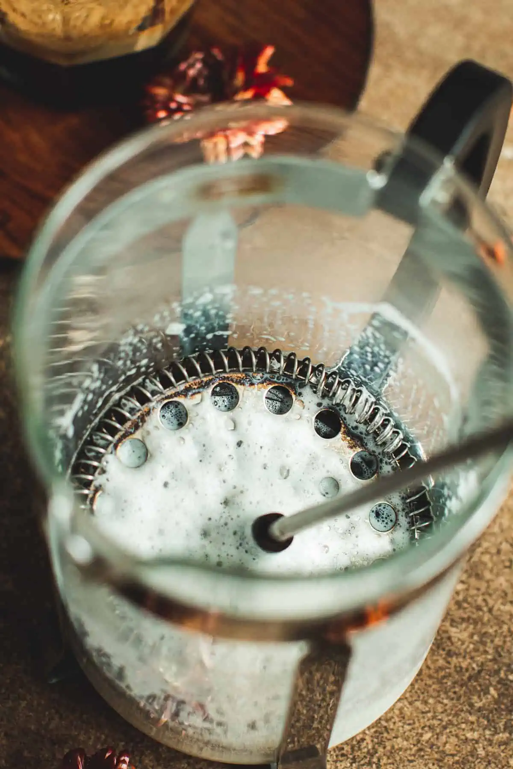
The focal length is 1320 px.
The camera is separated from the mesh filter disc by 26.1 cm.
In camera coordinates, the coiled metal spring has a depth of 27.2 cm.
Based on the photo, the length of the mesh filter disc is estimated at 7.0 cm.
